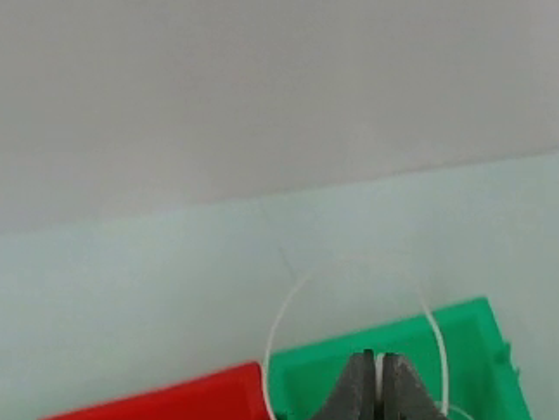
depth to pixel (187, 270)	48.6 cm
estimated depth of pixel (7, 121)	43.8 cm
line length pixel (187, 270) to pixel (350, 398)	38.4 cm
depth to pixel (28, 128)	44.2 cm
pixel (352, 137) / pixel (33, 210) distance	23.7 cm
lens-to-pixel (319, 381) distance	34.6 cm
